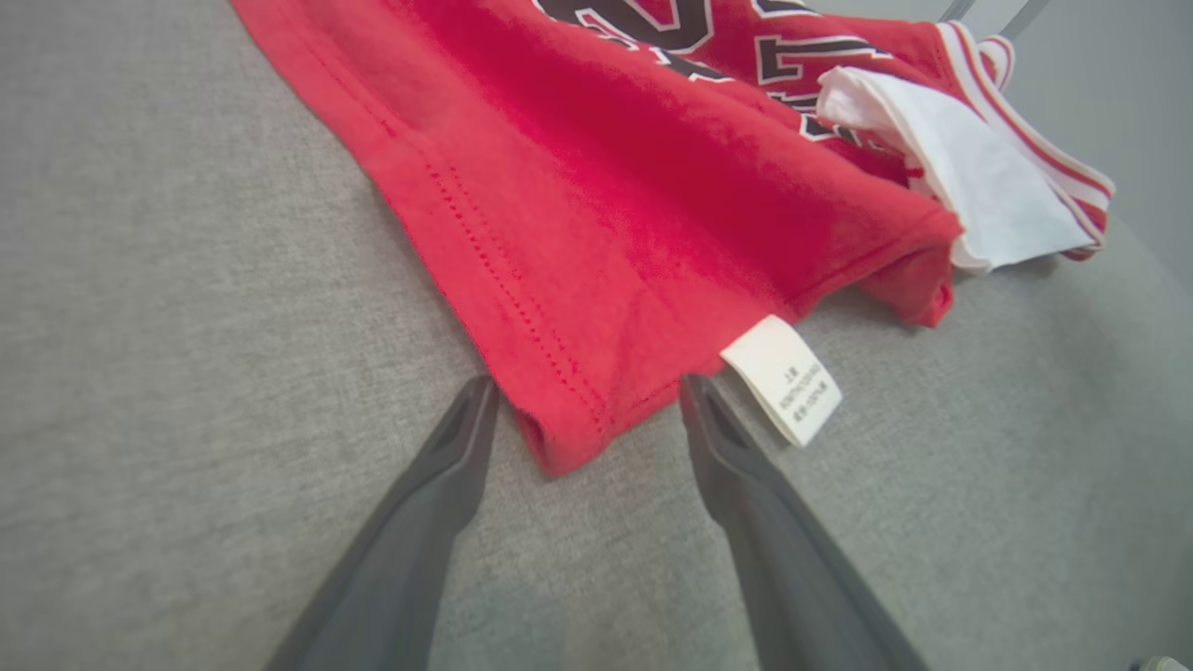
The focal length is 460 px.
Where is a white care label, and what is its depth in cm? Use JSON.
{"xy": [780, 378], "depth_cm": 11.9}
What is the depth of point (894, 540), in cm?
12.0
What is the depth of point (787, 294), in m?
0.14
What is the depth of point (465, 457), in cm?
7.9
